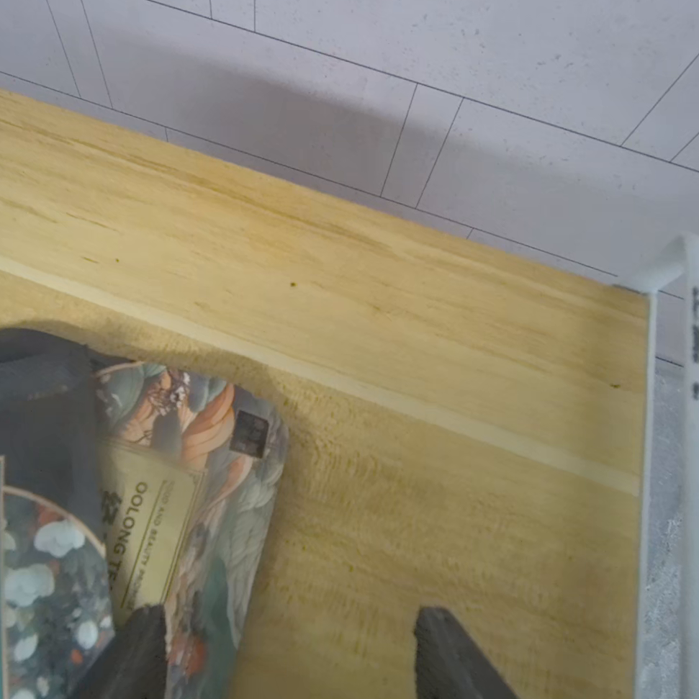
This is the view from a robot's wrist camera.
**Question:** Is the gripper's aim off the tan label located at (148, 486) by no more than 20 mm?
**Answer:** No.

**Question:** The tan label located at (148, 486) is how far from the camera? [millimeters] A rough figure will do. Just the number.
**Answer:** 114

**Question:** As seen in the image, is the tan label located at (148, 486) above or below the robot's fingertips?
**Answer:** Above.

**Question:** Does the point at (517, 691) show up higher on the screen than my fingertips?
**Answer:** No.

